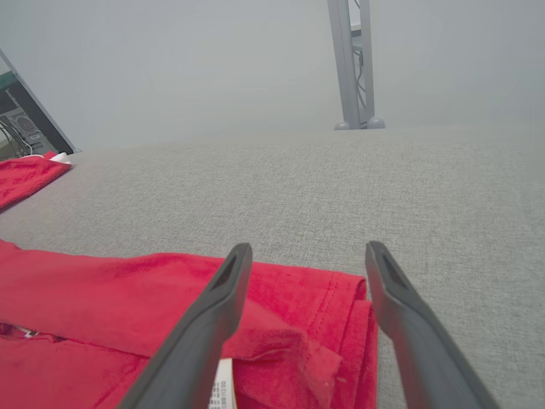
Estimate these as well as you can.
Q1. Which is at less depth: point <186, 89> or point <55, 135>? Return JSON.
A1. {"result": "point <186, 89>"}

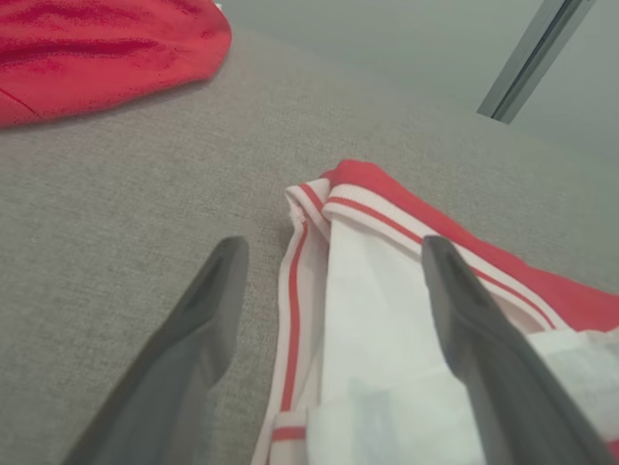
Q2. Which is at less depth: point <230, 96> or point <101, 117>? Return JSON.
A2. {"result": "point <101, 117>"}

